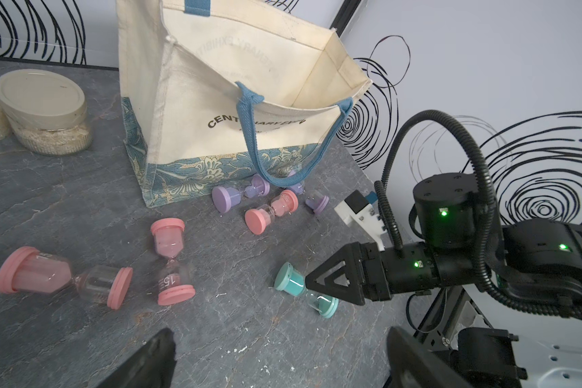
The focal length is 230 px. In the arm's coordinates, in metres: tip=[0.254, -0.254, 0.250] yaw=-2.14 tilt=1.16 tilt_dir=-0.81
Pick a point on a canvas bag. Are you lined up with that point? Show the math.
Canvas bag: pixel (197, 101)
Spot straight below the gripper: (184, 366)
Offset right in the image ≈ -0.065 m (as if seen from straight overhead; perspective puts the point's pixel right of the landing spot)
Offset up in the image ≈ 0.220 m
Image right, in the arm's axes = (cos(yaw), sin(yaw)) = (cos(-2.14), sin(-2.14)) = (-0.539, -0.842)
Image up, in the arm's axes = (-sin(yaw), cos(yaw)) = (0.842, -0.539)
Move = offset right × image right + offset up × image up = -0.065 × (-0.539, -0.842) + 0.220 × (0.842, -0.539) = (0.220, -0.064) m
New position = tip + move = (0.254, -0.254) + (0.220, -0.064) = (0.474, -0.318) m
Length of the move = √(0.220² + (-0.064)²) = 0.229 m
Lined up (within 0.02 m)? 0.229 ≥ 0.02, so no
